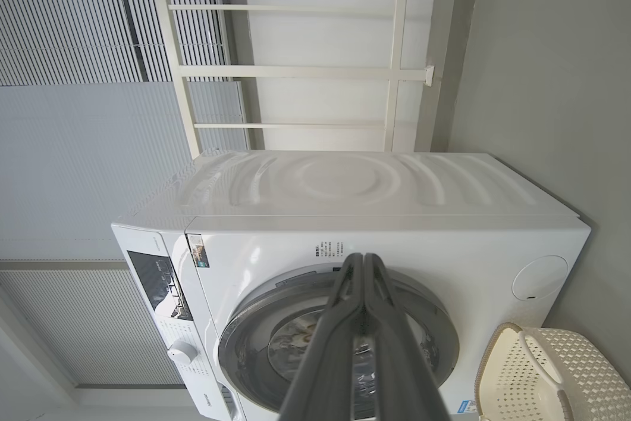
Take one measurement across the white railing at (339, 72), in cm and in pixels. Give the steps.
True span ≈ 86.4 cm
Edges: (173, 78), (433, 70)
Apparent span = √((433 - 173)² + (78 - 70)²) = 260 px
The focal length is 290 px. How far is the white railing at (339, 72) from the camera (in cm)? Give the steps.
Depth = focal length · true span / apparent span = 290 · 86.4 / 260 = 96.4 cm
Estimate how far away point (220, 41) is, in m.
1.020
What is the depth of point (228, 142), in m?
1.158
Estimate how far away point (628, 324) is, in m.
0.426
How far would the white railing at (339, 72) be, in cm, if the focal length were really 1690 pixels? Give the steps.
Depth = focal length · true span / apparent span = 1690 · 86.4 / 260 = 561.6 cm
